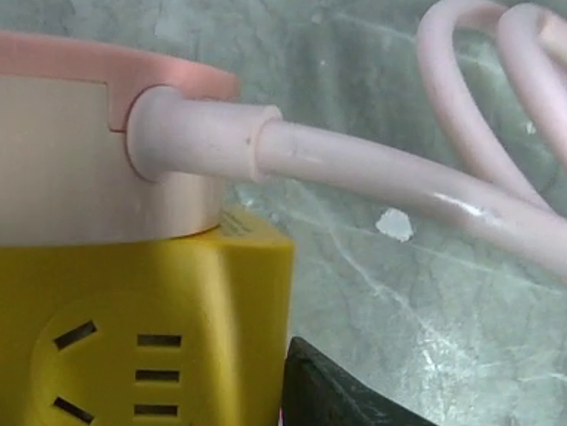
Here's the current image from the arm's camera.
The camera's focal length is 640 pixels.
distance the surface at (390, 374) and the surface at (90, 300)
4.3 inches.
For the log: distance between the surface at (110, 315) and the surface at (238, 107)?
1.5 inches.
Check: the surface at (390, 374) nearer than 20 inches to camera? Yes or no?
Yes.
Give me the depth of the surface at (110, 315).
3.9 inches.
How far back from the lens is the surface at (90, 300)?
3.9 inches.
